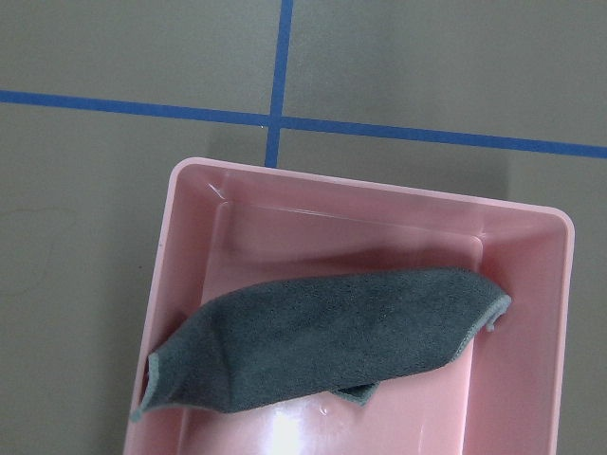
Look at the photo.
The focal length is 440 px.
farther from lens, point column 301, row 182 or point column 405, row 255:
point column 405, row 255
depth of point column 326, row 169:
14.6 inches
point column 188, row 360 distance from lens:
10.8 inches
